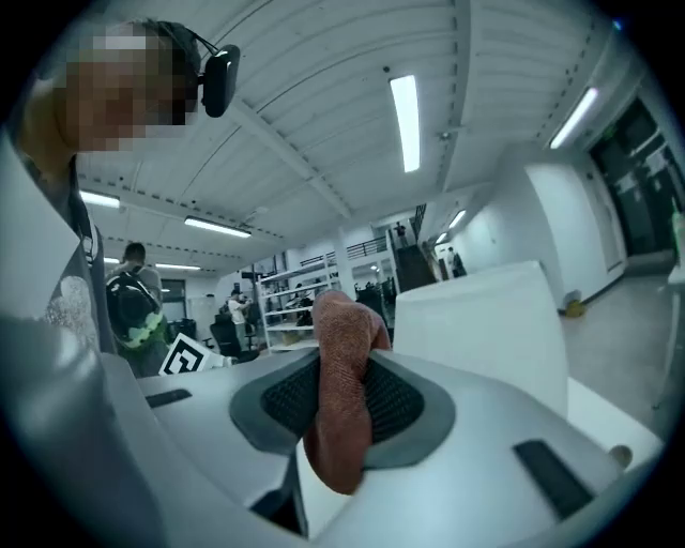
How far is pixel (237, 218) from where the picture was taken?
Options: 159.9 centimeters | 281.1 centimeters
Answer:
281.1 centimeters
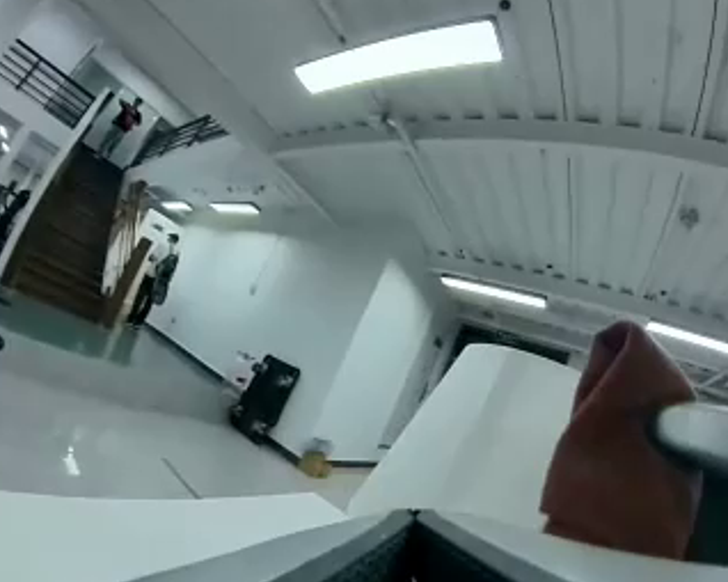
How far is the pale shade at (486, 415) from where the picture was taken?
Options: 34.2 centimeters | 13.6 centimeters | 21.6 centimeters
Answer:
21.6 centimeters
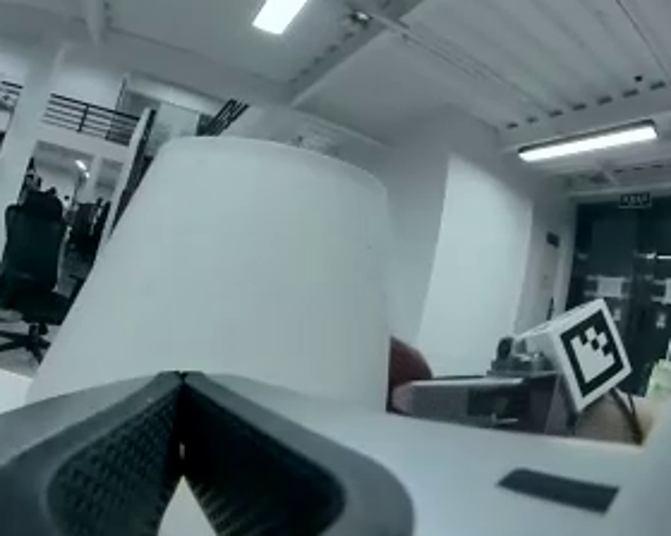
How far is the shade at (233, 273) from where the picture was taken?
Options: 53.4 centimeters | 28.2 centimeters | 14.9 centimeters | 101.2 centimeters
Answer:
14.9 centimeters
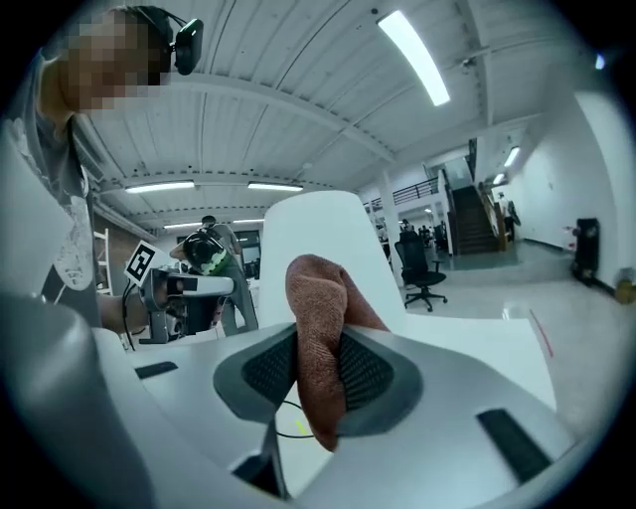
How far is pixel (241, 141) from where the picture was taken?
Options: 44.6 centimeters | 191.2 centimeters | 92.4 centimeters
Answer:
191.2 centimeters
